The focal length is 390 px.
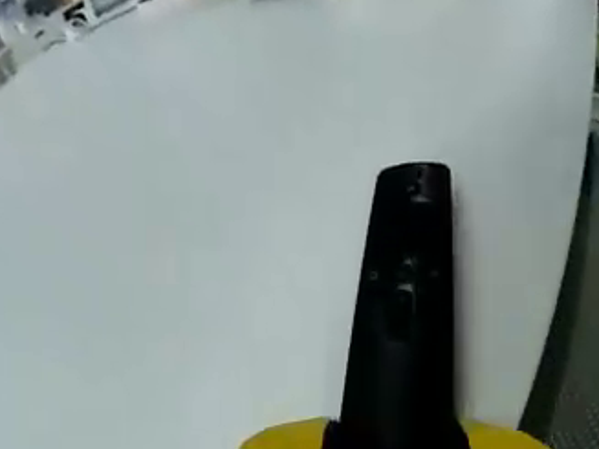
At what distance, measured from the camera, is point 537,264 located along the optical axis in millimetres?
147

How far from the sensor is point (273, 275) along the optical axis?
0.577 feet

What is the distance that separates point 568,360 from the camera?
0.404 ft

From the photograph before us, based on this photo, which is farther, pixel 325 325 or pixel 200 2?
pixel 200 2

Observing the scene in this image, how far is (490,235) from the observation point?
0.538 feet

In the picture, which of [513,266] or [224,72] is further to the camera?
[224,72]

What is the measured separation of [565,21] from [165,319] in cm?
50.0

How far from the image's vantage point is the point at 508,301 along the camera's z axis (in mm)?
140

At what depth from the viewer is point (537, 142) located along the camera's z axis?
20.0cm

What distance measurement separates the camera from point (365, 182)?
0.204 m

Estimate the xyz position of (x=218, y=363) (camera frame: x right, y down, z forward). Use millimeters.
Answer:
(-36, 56, 152)

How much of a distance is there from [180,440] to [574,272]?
0.191m

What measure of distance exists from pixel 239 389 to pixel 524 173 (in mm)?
180

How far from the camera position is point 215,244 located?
0.197 meters

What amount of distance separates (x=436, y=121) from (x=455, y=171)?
1.93 inches

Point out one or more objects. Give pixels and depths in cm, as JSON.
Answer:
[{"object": "white worktop", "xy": [143, 215], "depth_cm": 22.7}, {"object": "black remote control", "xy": [400, 325], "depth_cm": 12.1}]

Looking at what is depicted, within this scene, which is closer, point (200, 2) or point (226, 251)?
point (226, 251)

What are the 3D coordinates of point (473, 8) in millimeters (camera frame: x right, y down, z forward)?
(191, -263, 377)
